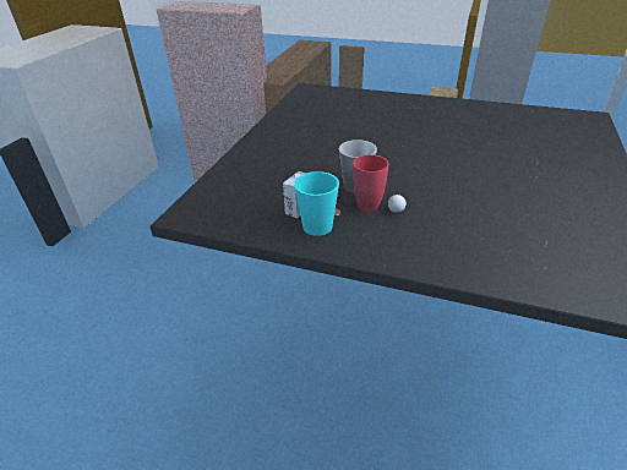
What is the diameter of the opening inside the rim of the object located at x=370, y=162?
6.6 cm
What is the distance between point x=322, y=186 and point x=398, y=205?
15.9 cm
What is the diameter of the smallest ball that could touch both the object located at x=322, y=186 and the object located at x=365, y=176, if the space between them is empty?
5.1 cm
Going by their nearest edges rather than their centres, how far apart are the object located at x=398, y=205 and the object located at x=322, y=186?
12.0 cm
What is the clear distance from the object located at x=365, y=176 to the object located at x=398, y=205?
1.4 cm
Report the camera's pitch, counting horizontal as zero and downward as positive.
38°
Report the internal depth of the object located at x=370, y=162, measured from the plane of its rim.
9.5 cm
